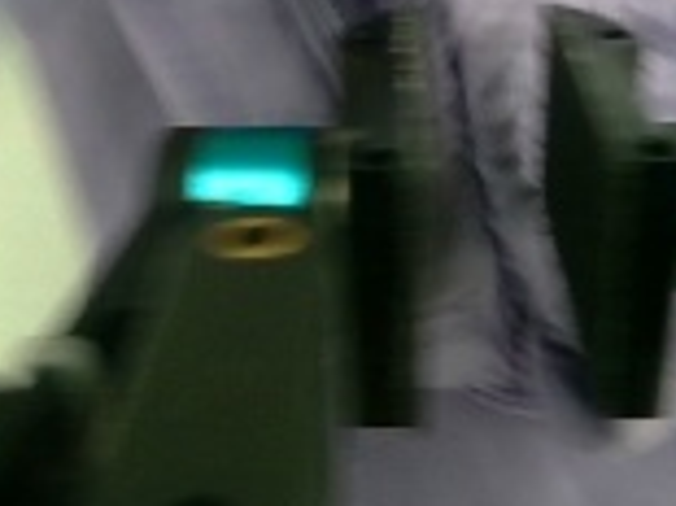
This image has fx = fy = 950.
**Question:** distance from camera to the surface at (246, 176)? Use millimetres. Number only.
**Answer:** 85

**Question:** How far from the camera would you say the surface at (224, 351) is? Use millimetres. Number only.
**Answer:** 63

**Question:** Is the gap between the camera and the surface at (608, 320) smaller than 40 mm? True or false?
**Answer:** false

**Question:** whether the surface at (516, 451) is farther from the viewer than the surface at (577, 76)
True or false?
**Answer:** true

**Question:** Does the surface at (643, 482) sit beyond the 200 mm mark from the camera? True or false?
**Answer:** false

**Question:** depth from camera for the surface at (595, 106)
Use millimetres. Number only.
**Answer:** 87

